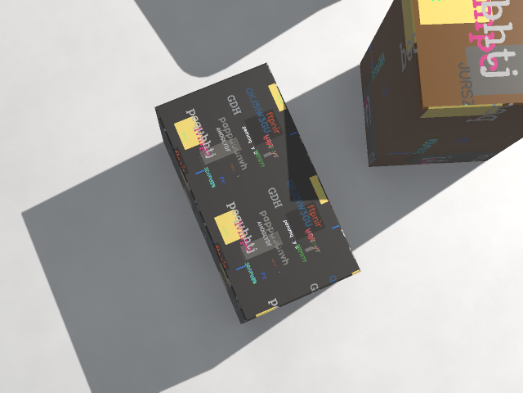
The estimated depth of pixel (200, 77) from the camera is 51.7 cm.
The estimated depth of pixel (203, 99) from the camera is 43.4 cm.
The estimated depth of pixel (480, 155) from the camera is 49.8 cm.
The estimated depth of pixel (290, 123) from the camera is 43.5 cm.
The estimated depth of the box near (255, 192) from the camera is 42.7 cm.
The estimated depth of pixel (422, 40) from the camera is 38.8 cm.
